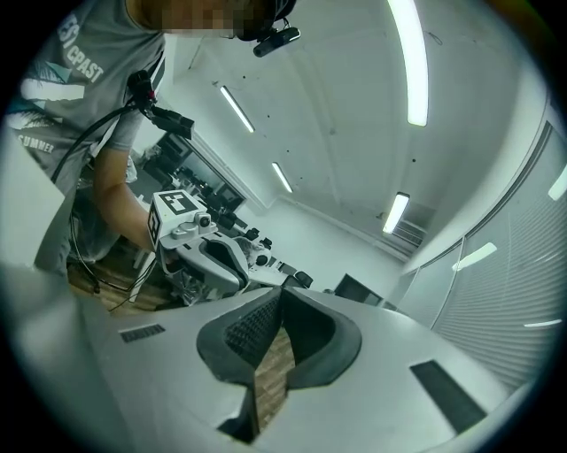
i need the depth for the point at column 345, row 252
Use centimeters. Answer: about 385.7 centimeters
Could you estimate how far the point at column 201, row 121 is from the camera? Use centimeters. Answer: about 310.7 centimeters
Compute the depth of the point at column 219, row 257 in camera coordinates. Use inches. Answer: about 8.5 inches
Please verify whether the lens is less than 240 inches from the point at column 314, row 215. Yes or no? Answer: yes
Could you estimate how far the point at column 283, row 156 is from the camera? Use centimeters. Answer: about 418.1 centimeters
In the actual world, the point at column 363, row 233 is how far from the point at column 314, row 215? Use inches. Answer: about 74.7 inches
